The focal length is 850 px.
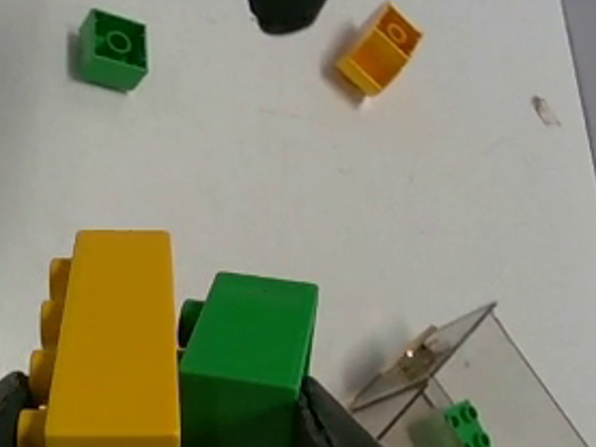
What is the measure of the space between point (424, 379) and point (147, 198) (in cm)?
16.7

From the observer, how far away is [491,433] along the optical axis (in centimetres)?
49.6

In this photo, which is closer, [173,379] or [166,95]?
[173,379]

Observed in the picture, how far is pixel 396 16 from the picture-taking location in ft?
1.859

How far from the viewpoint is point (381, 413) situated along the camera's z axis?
40.1cm

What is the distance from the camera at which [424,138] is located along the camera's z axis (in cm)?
59.9

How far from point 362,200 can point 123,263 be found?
0.389m

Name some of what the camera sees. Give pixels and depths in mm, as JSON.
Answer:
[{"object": "green brick", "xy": [246, 377], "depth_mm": 126}, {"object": "yellow brick", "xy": [112, 420], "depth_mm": 113}]

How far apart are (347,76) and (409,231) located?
0.109m

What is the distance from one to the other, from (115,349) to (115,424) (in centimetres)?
1.7

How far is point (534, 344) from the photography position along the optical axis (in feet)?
1.883

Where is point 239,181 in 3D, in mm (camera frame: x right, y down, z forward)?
(-34, -23, 480)

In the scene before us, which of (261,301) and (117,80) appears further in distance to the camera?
(117,80)

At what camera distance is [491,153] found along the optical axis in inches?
25.11

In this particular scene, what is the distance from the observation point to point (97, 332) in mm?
130

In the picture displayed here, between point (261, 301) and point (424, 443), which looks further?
point (424, 443)

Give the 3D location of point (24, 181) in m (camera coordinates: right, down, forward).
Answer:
(-0.132, -0.020, 0.398)

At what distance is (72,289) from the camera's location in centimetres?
14.2
